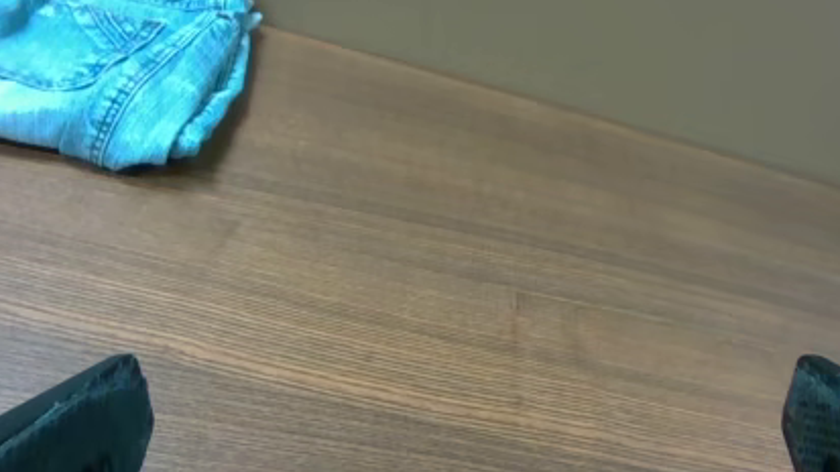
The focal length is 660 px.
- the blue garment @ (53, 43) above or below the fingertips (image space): above
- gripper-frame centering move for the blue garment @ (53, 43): 10.8 in to the left, 1.9 in down
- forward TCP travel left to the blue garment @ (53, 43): 13.5 in
